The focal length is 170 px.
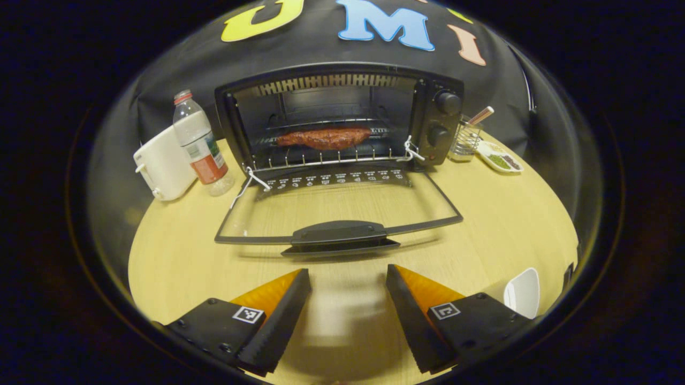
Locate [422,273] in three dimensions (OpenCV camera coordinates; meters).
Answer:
(0.085, 0.095, 0.152)

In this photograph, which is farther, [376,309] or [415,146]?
[415,146]

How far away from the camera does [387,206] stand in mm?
227

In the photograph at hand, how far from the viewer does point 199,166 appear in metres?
0.20

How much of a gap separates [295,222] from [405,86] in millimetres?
260

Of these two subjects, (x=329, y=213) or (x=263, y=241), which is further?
(x=329, y=213)

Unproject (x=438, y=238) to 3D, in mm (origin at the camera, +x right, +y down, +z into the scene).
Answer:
(118, 60, 183)

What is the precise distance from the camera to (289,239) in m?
0.14

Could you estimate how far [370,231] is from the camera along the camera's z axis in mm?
151

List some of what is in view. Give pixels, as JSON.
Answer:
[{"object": "white tray", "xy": [522, 291]}, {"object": "plastic bottle", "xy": [198, 141]}, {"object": "white toaster", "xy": [160, 166]}, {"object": "black electric oven", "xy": [342, 85]}, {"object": "wire holder", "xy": [465, 138]}]

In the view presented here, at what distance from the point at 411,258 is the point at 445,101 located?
9.13 inches

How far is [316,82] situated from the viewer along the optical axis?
16.5 centimetres

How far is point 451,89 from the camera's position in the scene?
0.16m

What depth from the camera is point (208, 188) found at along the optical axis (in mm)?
246

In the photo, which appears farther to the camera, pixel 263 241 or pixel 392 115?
pixel 392 115

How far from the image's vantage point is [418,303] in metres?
0.08

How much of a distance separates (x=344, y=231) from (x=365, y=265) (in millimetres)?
54
